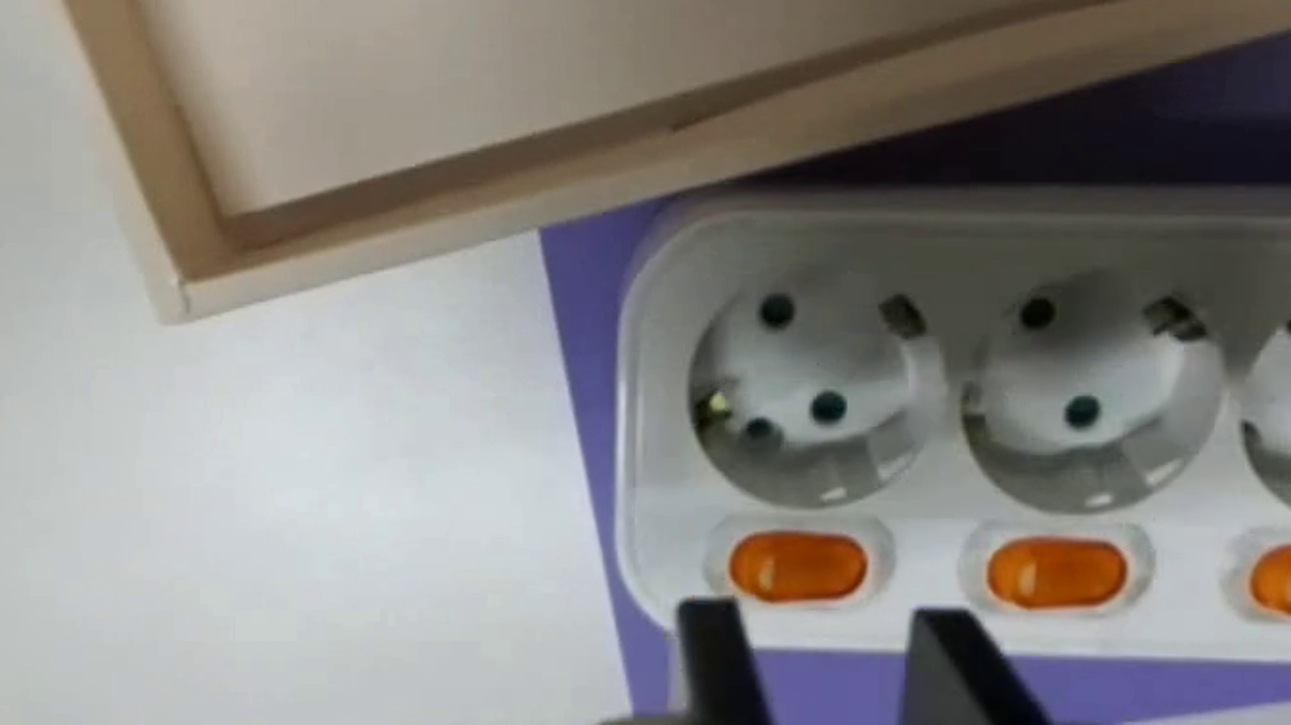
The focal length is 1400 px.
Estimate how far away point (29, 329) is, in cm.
26.2
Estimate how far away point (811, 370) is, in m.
0.227
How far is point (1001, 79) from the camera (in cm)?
21.4
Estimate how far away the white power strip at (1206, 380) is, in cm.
22.9
